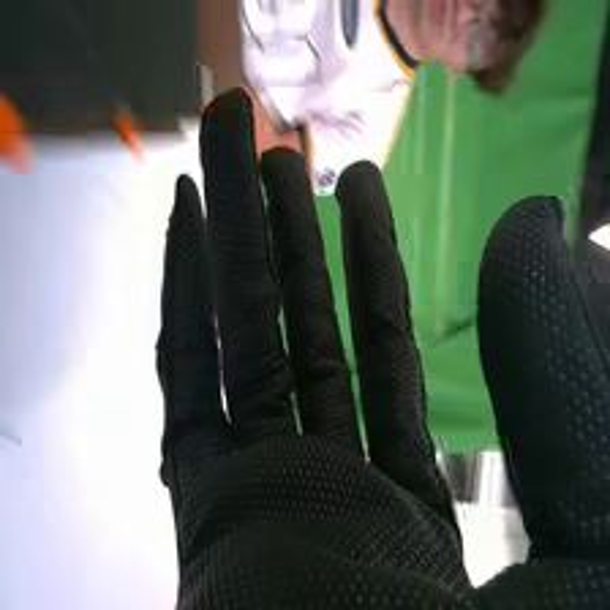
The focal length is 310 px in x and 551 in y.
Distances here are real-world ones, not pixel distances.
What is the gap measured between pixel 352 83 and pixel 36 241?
28.69 inches

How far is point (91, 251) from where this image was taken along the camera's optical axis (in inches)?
7.36

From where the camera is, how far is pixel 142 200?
229mm

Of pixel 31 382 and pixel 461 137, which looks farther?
pixel 461 137

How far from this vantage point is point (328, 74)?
2.532 ft

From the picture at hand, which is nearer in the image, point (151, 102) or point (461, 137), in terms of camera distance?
point (151, 102)

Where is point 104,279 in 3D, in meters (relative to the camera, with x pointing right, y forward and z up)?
(-0.131, 0.197, 0.009)

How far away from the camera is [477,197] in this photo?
48.10 inches

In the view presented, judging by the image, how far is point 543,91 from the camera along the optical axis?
1.13m

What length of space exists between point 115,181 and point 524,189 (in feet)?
4.60

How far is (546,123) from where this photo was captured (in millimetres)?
1144

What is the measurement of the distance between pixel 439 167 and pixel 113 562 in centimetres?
127.5

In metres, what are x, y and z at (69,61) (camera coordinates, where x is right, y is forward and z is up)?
(-0.135, 0.173, 0.077)

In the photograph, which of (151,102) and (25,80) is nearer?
(25,80)

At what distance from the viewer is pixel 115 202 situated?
205 mm

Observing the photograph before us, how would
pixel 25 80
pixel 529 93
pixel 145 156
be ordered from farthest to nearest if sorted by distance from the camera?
pixel 529 93
pixel 145 156
pixel 25 80

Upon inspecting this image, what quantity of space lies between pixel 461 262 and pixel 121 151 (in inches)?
51.66

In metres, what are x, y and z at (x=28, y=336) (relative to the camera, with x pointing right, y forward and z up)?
(-0.141, 0.154, -0.010)

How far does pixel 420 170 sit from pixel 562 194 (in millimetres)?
537

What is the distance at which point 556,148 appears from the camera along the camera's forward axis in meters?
1.16

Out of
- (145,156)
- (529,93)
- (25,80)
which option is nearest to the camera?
(25,80)

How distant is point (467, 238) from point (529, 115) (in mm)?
326

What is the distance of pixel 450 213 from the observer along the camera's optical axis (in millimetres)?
1250
